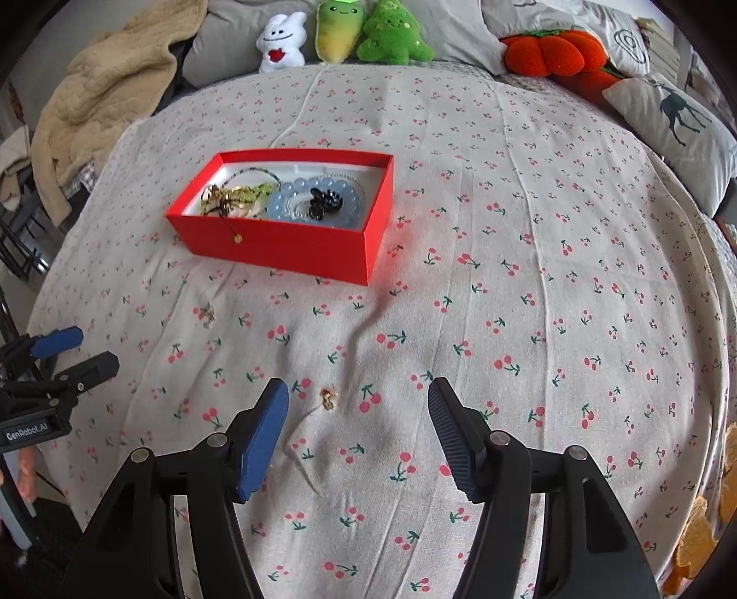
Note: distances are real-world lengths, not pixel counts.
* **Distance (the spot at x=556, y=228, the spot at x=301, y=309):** 24.3 cm
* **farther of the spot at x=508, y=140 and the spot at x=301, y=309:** the spot at x=508, y=140
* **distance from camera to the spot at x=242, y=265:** 22.9 cm
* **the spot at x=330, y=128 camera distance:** 30.9 cm
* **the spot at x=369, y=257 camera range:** 19.2 cm
